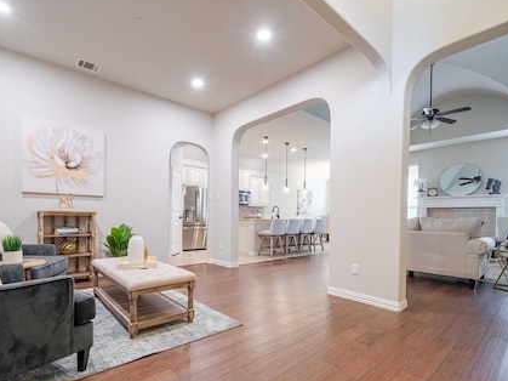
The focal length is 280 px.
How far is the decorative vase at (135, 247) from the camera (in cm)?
279.3
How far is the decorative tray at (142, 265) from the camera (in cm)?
272.5
